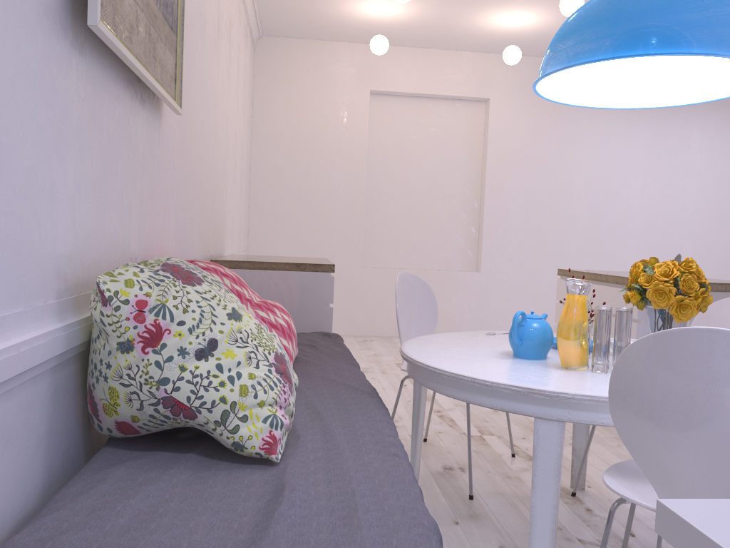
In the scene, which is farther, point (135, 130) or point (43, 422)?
point (135, 130)

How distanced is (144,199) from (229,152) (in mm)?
2471

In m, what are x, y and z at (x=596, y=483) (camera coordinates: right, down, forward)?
(0.97, 0.88, 2.66)

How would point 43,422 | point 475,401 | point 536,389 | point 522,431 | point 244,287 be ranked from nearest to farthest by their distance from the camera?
point 43,422 < point 536,389 < point 475,401 < point 244,287 < point 522,431

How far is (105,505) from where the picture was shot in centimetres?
113

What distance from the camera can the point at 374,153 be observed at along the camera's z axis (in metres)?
6.50

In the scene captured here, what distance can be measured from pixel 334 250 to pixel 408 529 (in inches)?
210

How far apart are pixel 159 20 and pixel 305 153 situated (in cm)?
444

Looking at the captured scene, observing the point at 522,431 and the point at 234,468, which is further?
the point at 522,431

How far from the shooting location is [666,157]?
21.9 feet

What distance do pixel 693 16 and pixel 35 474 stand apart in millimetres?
1684

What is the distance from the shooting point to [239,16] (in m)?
4.74

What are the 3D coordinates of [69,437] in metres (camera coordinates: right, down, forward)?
(-0.67, 0.37, 1.43)

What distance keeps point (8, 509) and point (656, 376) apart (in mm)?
1258

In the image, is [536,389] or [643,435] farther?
[536,389]

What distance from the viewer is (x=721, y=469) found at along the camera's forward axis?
121 cm

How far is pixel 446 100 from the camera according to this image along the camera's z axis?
6545mm

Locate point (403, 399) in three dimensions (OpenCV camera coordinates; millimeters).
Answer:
(242, 780, 3943)

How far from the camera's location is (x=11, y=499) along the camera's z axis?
3.74ft

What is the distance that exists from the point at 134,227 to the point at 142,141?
0.28m

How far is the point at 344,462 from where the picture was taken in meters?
1.40

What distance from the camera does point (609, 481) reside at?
1.46 meters

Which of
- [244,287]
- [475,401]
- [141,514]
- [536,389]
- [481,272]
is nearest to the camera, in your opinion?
[141,514]
